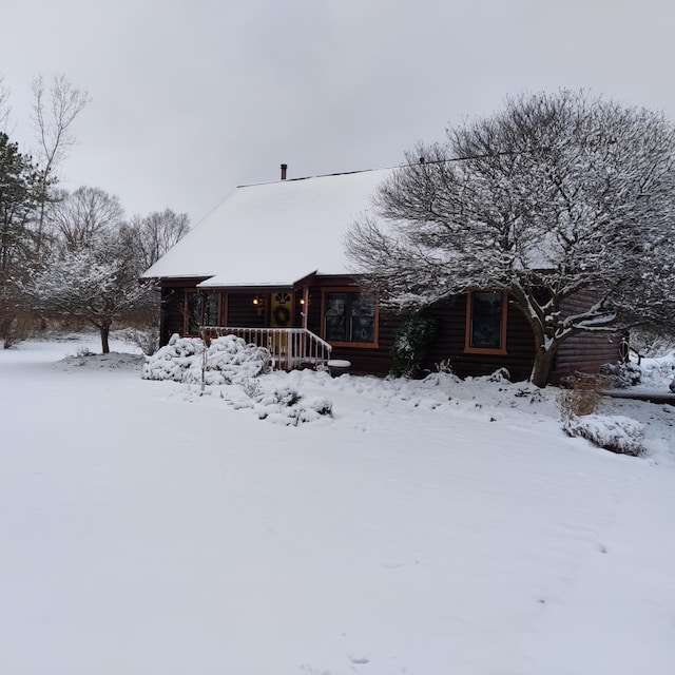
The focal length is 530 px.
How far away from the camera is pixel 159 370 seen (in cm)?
1184

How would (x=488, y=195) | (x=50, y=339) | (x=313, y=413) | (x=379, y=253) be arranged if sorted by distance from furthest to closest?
(x=50, y=339), (x=379, y=253), (x=488, y=195), (x=313, y=413)

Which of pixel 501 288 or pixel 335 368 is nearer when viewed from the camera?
pixel 501 288

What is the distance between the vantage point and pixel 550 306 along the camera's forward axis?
1054 centimetres

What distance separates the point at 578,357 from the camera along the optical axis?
1402 centimetres

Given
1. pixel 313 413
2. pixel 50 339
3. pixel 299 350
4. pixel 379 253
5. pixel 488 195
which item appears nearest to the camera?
pixel 313 413

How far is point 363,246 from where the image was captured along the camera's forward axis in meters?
12.1

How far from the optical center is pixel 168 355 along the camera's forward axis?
1225cm

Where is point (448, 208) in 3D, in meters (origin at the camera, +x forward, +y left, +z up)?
(10.38, -2.19, 2.55)

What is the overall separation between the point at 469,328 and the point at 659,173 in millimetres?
5080

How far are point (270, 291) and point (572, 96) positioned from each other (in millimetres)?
8036

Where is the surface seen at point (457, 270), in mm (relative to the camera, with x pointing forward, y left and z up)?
(10289, -2339, 1308)

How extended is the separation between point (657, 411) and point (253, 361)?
8.50 meters

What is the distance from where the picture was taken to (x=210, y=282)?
14.6 metres

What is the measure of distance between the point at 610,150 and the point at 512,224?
82.8 inches

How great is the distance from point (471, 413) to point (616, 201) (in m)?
4.41

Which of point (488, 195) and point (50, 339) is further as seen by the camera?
point (50, 339)

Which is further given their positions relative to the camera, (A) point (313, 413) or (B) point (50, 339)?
(B) point (50, 339)

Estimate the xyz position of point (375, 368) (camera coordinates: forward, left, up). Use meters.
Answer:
(14.08, -1.03, -0.83)

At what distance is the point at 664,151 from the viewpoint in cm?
941

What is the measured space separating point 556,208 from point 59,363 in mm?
14345

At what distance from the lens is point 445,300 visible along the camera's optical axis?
1288 cm

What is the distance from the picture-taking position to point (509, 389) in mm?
10914
